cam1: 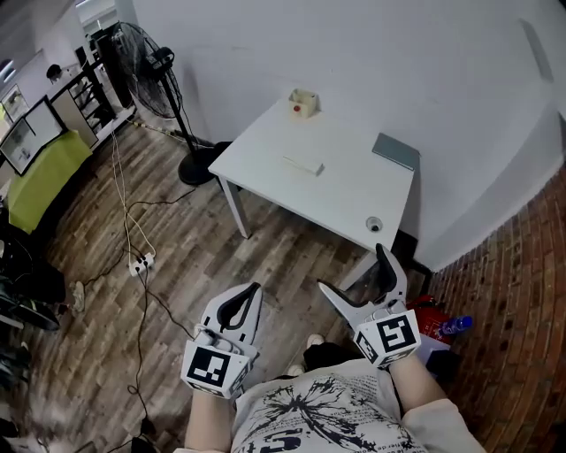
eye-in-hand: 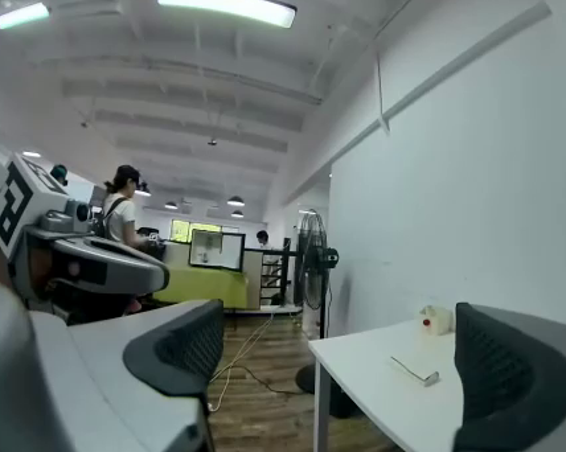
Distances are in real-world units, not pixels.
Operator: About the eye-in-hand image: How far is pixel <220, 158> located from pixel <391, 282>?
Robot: 541 centimeters.
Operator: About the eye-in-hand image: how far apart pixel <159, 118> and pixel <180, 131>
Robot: 67 centimeters.
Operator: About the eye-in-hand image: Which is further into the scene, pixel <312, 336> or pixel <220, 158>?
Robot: Pixel <220, 158>.
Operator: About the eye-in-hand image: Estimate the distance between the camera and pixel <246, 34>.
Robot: 200 centimeters.
